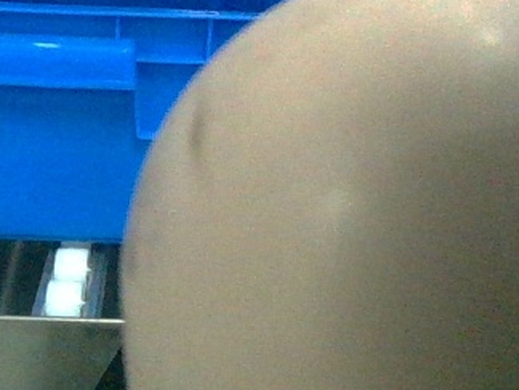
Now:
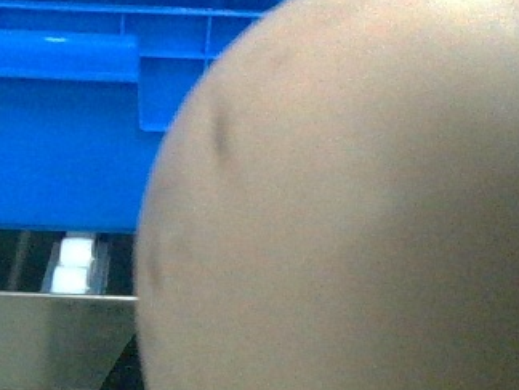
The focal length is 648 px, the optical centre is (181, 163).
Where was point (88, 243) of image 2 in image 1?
[84, 253]
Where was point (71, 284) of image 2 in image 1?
[65, 299]
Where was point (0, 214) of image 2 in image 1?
out of view
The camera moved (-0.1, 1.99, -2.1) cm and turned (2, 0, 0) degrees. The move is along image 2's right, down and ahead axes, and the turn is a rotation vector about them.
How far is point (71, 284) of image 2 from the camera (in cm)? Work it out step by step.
Match in image 1: (65, 299)
Lens distortion: small
With the camera's turn undone = (65, 299) rotated by (-2, 0, 0) degrees = (64, 323)
Parallax in y = 323 - 284 = 39 px
Pixels from centre = 323 - 163 = 160 px
Depth = (focal length * move down - pixels from centre * move ahead) / parallax = (648 * 1.99 - 160 * (-2.1)) / 39 = (1289.52 - (-336)) / 39 = 1625.52 / 39 = 41.7 cm
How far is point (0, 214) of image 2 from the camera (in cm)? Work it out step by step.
Match in image 1: out of view, so can't triangulate
Estimated depth: about 44.0 cm
